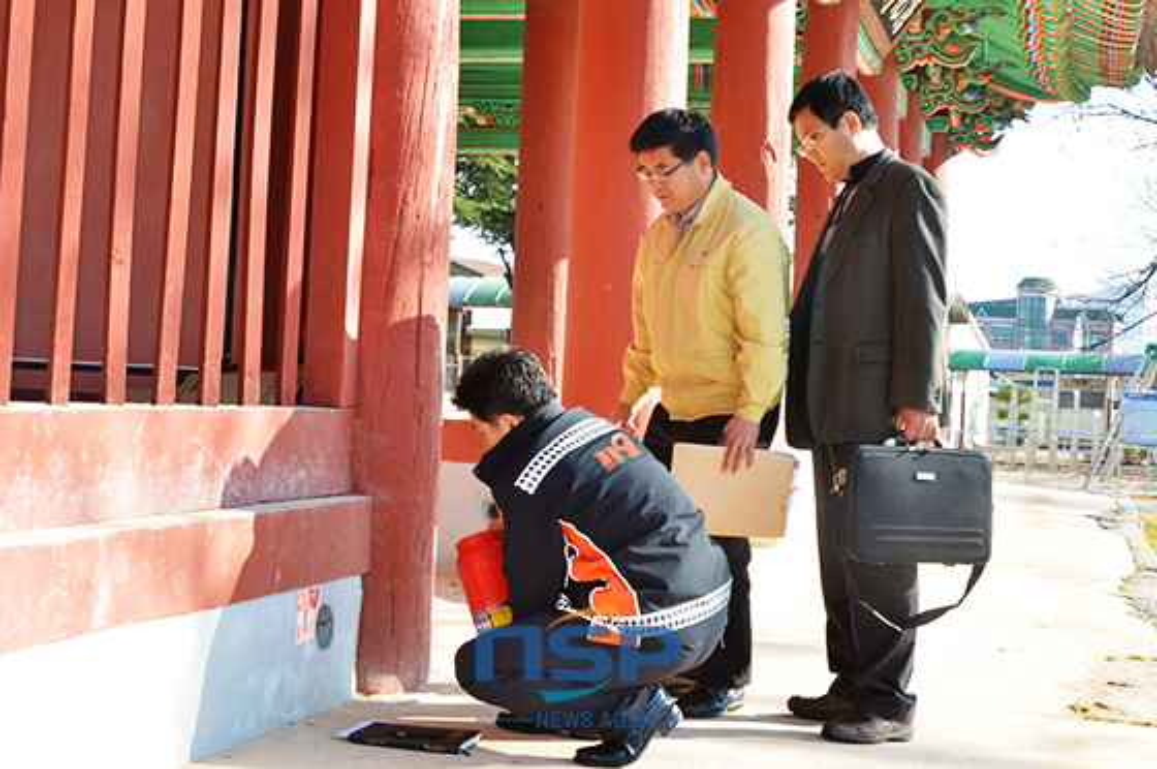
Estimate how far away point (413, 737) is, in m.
2.68
